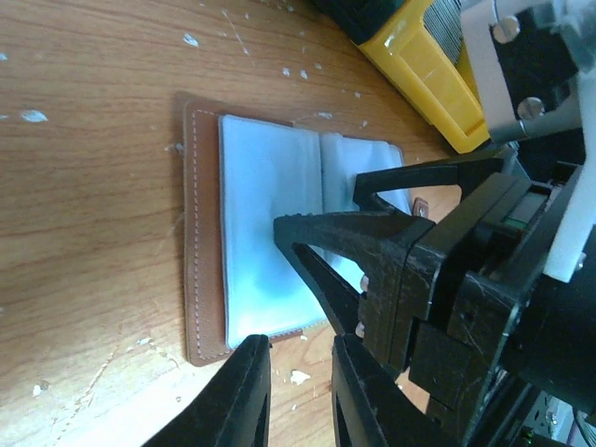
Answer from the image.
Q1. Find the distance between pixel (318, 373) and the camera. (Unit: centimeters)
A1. 19.1 centimeters

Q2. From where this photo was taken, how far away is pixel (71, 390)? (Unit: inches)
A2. 4.6 inches

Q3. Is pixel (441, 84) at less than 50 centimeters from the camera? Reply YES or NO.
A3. YES

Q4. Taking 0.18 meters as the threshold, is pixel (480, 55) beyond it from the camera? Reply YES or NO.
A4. NO

